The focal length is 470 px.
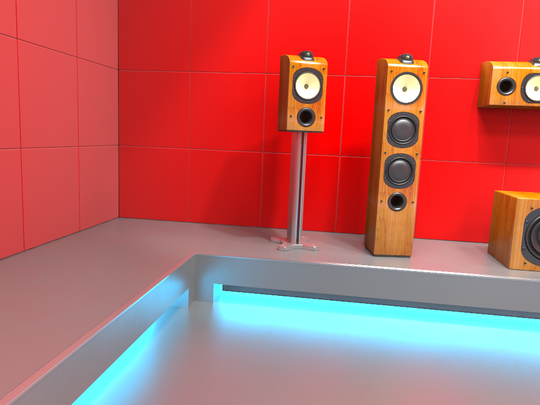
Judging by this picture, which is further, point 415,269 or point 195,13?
point 195,13

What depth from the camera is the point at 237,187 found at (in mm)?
3112

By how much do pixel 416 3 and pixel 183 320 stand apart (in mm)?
2248

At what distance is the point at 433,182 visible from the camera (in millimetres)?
2923

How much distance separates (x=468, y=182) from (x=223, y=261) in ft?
5.27

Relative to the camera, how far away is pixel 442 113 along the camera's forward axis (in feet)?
9.39

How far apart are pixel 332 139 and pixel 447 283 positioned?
118 cm

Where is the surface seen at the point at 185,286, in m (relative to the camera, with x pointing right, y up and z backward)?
(-0.41, -0.40, -2.25)

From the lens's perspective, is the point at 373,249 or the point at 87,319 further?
the point at 373,249

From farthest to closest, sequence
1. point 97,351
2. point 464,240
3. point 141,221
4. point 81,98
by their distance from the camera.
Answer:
point 141,221, point 464,240, point 81,98, point 97,351

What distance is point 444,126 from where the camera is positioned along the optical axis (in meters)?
2.87

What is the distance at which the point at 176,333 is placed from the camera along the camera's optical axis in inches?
79.6

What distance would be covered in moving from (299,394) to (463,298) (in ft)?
3.44

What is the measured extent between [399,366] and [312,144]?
5.17 ft

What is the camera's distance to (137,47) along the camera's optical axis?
3.08m

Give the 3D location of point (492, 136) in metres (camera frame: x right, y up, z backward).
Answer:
(1.35, 0.40, -2.84)

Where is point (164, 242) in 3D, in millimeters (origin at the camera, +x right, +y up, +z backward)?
(-587, -221, -2595)

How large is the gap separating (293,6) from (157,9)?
2.89 feet

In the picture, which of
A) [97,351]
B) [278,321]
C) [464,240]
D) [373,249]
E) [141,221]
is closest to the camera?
[97,351]

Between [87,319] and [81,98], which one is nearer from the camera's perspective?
[87,319]

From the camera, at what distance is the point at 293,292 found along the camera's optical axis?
254 centimetres

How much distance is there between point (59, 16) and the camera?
8.03 feet

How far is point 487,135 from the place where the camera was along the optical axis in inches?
112
